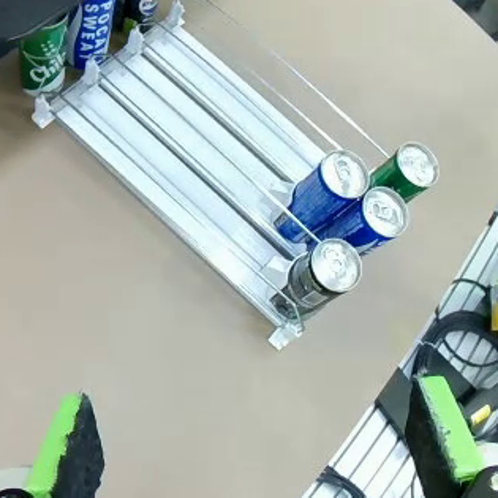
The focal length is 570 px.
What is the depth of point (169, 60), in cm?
69.1
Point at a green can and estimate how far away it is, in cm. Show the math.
Location: (408, 171)
Endpoints: (391, 157), (421, 192)
Size in the image = √((421 − 391)² + (192 − 157)²) = 46 px
Physical size ≈ 4.7 cm
Distance from the camera = focal length × physical size ÷ size in the image = 570 × 4.7 ÷ 46 = 58.2 cm
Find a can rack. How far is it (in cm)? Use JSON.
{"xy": [195, 111], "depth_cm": 67.6}
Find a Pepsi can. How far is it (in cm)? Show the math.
Location: (339, 179)
Endpoints: (303, 178), (339, 214)
Size in the image = √((339 − 303)² + (214 − 178)²) = 51 px
Physical size ≈ 5.0 cm
Distance from the camera = focal length × physical size ÷ size in the image = 570 × 5.0 ÷ 51 = 55.9 cm
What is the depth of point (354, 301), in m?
0.657
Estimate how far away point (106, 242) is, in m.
0.600
